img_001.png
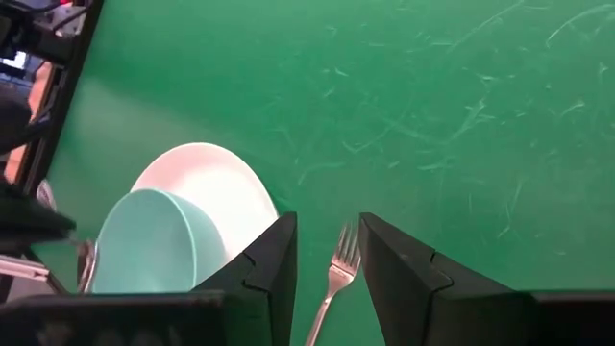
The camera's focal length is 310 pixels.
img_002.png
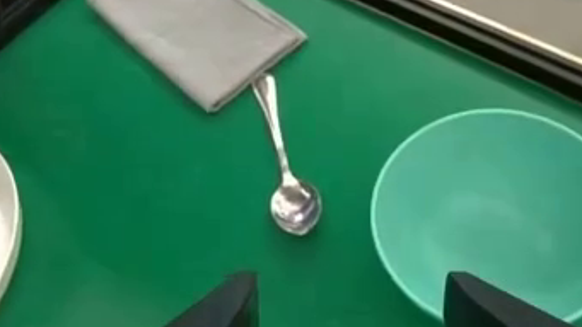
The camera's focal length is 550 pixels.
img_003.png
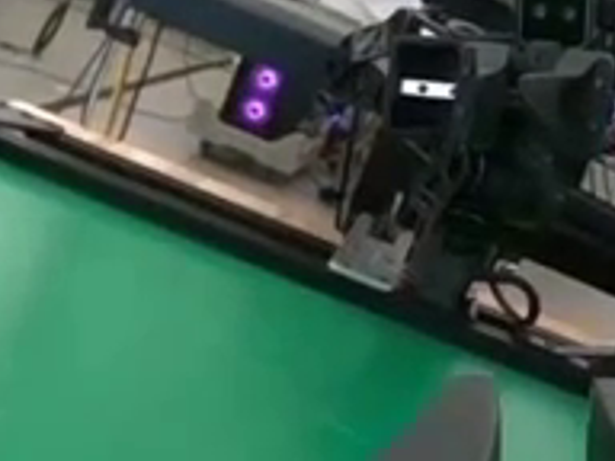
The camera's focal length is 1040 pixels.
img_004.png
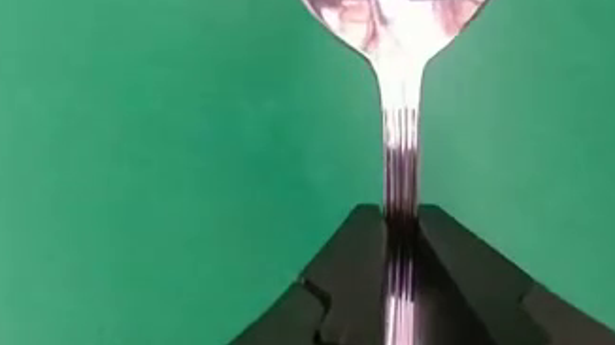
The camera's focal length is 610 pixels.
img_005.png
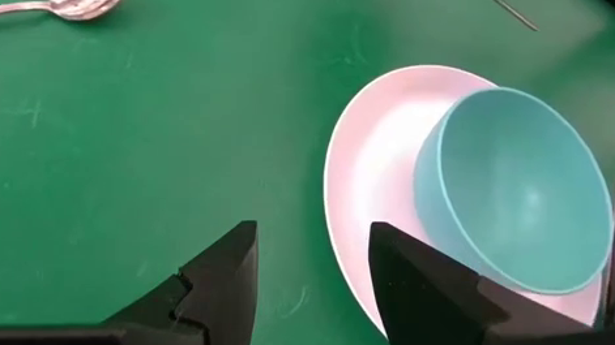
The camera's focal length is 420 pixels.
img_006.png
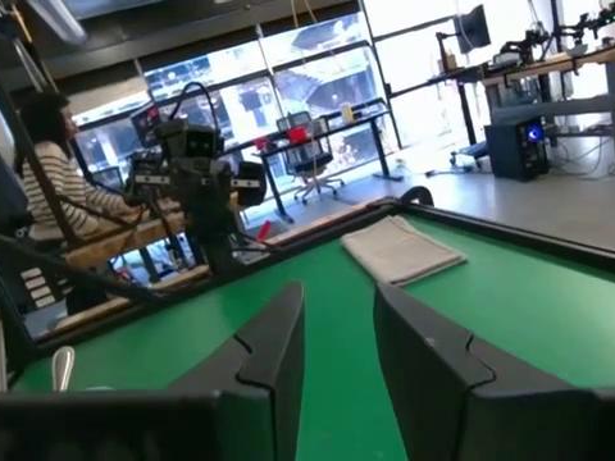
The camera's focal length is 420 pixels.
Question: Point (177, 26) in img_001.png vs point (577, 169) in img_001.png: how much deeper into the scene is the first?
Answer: It's 0.210 m farther away.

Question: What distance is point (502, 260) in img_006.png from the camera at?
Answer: Estimated at 0.468 m.

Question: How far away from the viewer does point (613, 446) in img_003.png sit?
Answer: I'd say 0.090 m.

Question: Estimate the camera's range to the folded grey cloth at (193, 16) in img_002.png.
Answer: Somewhere near 0.543 m.

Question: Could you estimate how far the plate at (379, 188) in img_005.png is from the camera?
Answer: It's 0.360 m away.

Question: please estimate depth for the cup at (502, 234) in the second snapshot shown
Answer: About 0.370 m from the camera.

